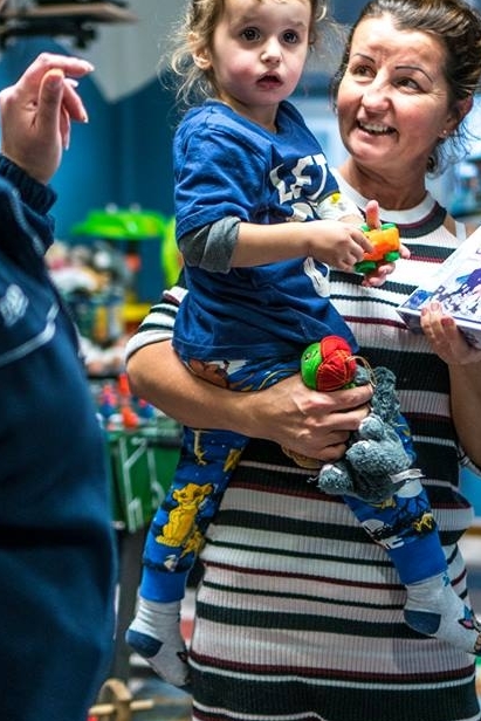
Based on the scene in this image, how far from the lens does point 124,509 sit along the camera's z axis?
134 inches

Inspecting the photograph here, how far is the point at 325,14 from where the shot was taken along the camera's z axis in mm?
1917

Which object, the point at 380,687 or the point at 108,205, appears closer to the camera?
the point at 380,687

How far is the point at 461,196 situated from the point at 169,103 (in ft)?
5.00

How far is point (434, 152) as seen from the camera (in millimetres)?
1848

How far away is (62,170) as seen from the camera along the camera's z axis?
6.04 m

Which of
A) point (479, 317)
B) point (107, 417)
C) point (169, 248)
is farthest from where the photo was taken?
point (169, 248)

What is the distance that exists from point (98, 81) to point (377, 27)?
477cm

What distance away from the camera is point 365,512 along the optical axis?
161 centimetres

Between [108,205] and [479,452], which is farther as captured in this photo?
[108,205]

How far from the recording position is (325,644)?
162 cm

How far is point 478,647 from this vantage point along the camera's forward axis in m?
1.70

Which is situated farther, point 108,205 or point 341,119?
point 108,205

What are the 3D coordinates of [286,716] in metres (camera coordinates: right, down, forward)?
(0.05, 0.41, 1.61)

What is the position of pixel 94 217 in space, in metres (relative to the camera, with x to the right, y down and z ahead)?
(-0.60, -0.59, 5.71)

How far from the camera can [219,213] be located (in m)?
1.66

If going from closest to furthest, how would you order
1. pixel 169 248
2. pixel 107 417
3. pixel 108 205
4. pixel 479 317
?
pixel 479 317 < pixel 107 417 < pixel 169 248 < pixel 108 205

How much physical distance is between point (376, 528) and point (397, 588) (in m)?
0.09

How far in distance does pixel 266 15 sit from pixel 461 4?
0.26m

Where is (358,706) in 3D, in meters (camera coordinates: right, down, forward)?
(0.14, 0.40, 1.61)

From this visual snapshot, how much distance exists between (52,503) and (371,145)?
0.93 m

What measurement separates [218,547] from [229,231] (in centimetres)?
38

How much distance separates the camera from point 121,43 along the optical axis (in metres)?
6.47
